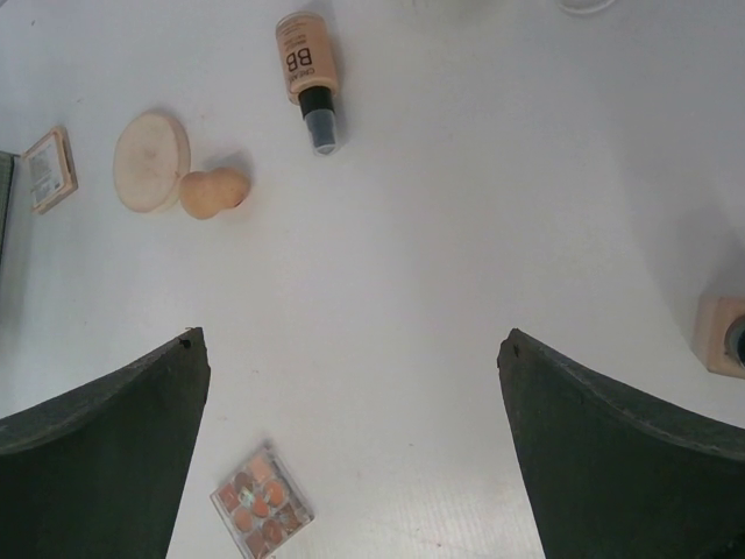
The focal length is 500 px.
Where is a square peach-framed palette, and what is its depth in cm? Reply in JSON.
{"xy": [261, 503], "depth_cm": 38.4}
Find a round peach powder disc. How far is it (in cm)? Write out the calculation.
Pixel: (154, 146)
Opposite edges: (151, 112), (151, 212)
Size in pixels = 212 - 112 = 100 px
Physical size ≈ 8.9 cm
Depth = focal length × physical size / size in pixels = 500 × 8.9 / 100 = 44.5 cm
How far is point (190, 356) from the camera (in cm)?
13.0
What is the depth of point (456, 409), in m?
0.317
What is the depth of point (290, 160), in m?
0.382
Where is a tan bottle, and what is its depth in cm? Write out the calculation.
Pixel: (305, 52)
Opposite edges: (288, 89), (338, 78)
Size in pixels = √((338 - 288)² + (89 - 78)²) = 51 px
Physical size ≈ 3.5 cm
Depth = focal length × physical size / size in pixels = 500 × 3.5 / 51 = 34.3 cm
